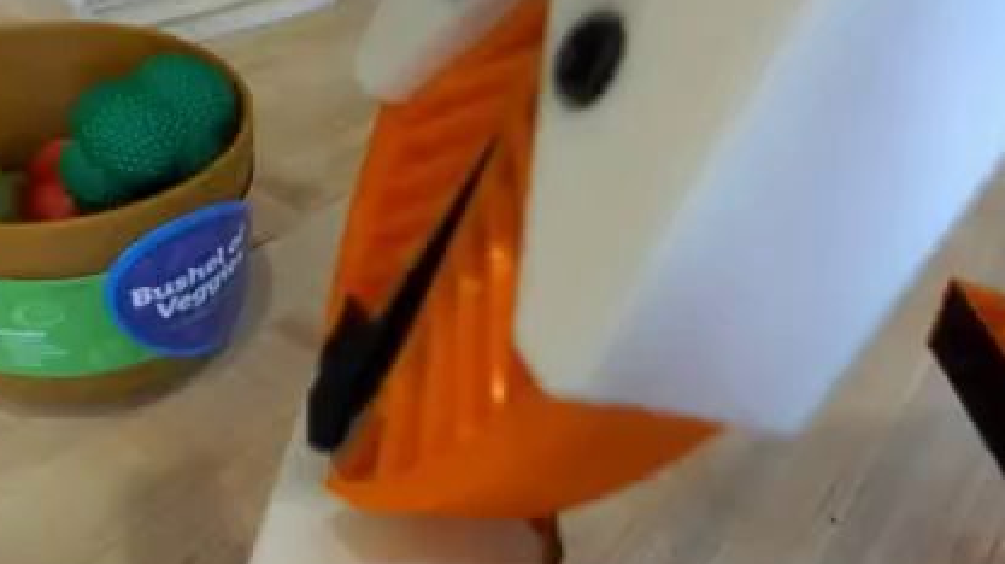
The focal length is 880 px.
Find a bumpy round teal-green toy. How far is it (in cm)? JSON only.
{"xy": [153, 116], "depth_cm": 32.0}
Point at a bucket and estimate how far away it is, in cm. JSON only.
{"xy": [3, 295], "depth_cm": 29.1}
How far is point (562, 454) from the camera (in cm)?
11.8
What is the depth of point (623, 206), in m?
0.10
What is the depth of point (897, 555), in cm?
34.1
